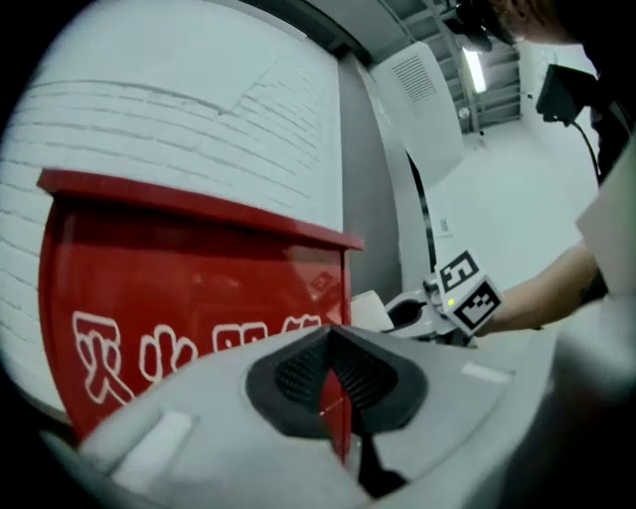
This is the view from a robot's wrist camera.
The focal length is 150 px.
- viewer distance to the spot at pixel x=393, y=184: 402 mm
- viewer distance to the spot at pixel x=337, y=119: 657 mm
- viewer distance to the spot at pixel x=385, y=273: 385 mm
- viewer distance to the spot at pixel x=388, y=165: 415 mm
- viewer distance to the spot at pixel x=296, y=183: 465 mm
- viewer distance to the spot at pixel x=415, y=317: 224 mm
